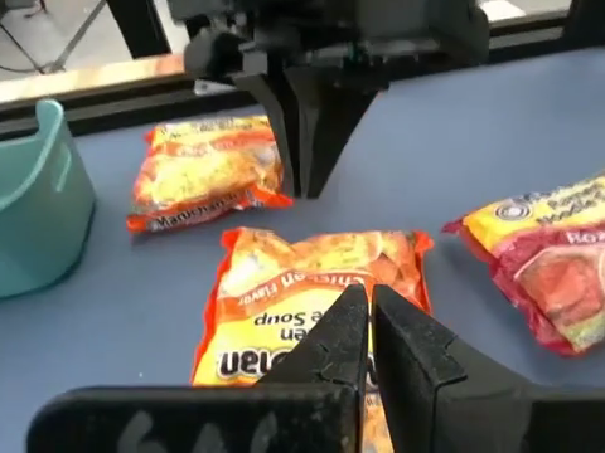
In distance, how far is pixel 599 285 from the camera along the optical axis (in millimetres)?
196

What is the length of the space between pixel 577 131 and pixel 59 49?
340.7 centimetres

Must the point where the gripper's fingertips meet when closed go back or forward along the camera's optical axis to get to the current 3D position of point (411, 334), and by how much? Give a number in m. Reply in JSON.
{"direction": "back", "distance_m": 0.034}

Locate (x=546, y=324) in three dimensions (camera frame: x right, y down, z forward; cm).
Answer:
(12.8, 5.1, 20.4)

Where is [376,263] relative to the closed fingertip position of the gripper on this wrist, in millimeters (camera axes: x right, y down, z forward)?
(24, 1, 120)

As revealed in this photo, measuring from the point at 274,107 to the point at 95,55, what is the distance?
3.127 meters

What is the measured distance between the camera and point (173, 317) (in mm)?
266

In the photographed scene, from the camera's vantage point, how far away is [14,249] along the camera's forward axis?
0.858 feet

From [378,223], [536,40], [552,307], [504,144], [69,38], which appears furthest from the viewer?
[69,38]

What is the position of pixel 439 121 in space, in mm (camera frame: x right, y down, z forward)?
(130, -100, 380)

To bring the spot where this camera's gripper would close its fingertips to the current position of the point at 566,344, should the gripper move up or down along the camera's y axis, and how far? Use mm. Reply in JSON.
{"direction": "down", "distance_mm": 39}

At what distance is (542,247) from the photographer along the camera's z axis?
220 mm

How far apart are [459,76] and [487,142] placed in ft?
0.412

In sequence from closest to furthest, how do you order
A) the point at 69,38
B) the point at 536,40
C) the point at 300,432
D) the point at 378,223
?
the point at 300,432 → the point at 378,223 → the point at 536,40 → the point at 69,38

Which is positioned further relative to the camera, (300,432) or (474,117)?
(474,117)

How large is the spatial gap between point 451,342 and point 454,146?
31.5 cm

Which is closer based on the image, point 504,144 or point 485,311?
point 485,311

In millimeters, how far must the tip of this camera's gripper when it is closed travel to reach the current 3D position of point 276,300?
112

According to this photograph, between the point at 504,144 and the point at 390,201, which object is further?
the point at 504,144

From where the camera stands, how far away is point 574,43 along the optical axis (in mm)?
442

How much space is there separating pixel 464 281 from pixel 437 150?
0.461ft

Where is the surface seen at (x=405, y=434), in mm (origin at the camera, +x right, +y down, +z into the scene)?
(19, 38, 72)

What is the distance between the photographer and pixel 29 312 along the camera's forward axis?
0.284 metres

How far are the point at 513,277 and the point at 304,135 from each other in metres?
0.143

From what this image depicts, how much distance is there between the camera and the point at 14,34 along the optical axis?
326.6 centimetres

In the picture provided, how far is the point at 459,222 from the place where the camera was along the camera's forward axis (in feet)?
0.865

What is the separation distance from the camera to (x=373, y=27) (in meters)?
0.171
